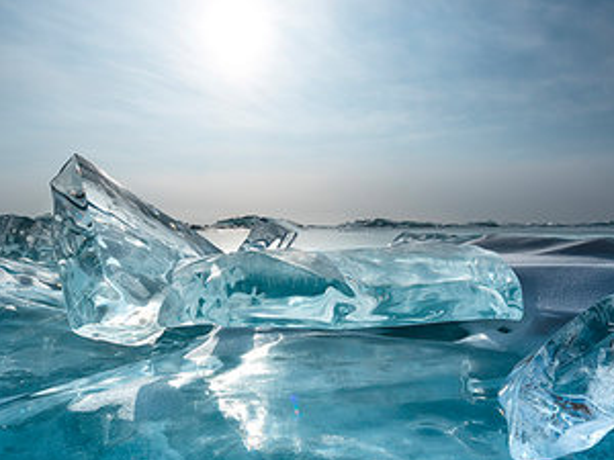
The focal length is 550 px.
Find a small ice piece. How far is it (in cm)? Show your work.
Position in the image: (344, 289)
Opposite edges: (168, 293), (516, 285)
Apparent span = sqrt((516 - 168)^2 + (293 - 285)^2) = 348 px
Actual span ≈ 77.0 cm
Distance = focal length * actual span / apparent span = 550 * 77.0 / 348 = 121.7 cm
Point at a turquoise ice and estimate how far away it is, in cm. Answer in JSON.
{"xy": [572, 387], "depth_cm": 76.8}
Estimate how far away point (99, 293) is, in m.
1.24
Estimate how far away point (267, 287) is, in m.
1.18
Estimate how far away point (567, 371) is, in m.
0.79
